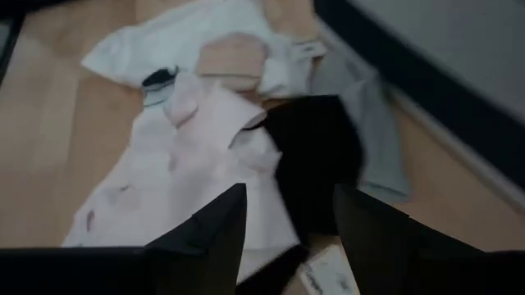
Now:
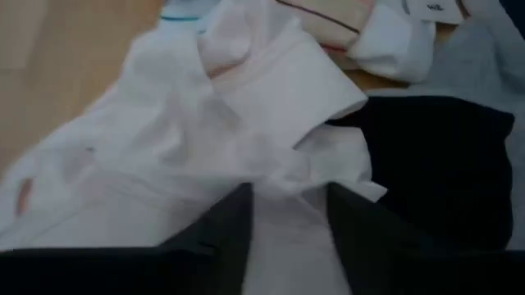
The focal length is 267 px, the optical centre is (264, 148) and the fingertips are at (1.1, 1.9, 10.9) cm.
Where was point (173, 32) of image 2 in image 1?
[152, 109]
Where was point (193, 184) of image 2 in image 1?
[179, 179]
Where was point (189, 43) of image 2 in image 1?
[161, 114]
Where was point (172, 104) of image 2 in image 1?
[163, 146]
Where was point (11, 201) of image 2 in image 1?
[84, 226]
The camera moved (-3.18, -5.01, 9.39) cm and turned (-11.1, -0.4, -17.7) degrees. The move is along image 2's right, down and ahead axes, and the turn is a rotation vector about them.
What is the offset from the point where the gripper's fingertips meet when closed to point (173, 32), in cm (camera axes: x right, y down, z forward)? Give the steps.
In image 1: (152, 109)
Lens distortion: small
Corrected for the turn = (152, 109) rotated by (11.1, 0.4, 17.7) degrees = (174, 20)
Shift in y = 20 − 32 = -12 px
Pixels from centre = 20 − 148 = -128 px
Depth = (focal length × move down − pixels from centre × move ahead) ÷ shift = (267 × (-5.01) − (-128) × 9.39) ÷ (-12) = (-1337.67 − (-1201.92)) ÷ (-12) = -135.75 ÷ (-12) = 11.3 cm
Right of the camera = (x − centre x) × depth ÷ focal length = (173 − 264) × 11.3 ÷ 267 = -3.9 cm
Down from the camera = (y − centre y) × depth ÷ focal length = (32 − 148) × 11.3 ÷ 267 = -4.9 cm
From the fingertips = (right, down, depth) − fingertips = (-3.9, -4.9, 11.3) − (1.1, 1.9, 10.9) = (-5.0, -6.8, 0.4) cm
Would the fingertips close on that exact spot? no
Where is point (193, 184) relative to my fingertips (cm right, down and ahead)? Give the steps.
In image 1: (179, 179)
Lens distortion: small
Corrected for the turn = (179, 179) rotated by (11.1, 0.4, 17.7) degrees = (183, 101)
Shift in y = 101 − 184 = -83 px
Pixels from centre = 101 − 148 = -47 px
Depth = (focal length × move down − pixels from centre × move ahead) ÷ shift = (267 × (-5.01) − (-47) × 9.39) ÷ (-83) = (-1337.67 − (-441.33)) ÷ (-83) = -896.34 ÷ (-83) = 10.8 cm
Right of the camera = (x − centre x) × depth ÷ focal length = (193 − 264) × 10.8 ÷ 267 = -2.9 cm
Down from the camera = (y − centre y) × depth ÷ focal length = (184 − 148) × 10.8 ÷ 267 = 1.5 cm
From the fingertips = (right, down, depth) − fingertips = (-2.9, 1.5, 10.8) − (1.1, 1.9, 10.9) = (-4.0, -0.4, -0.1) cm
Would the fingertips close on that exact spot? maybe
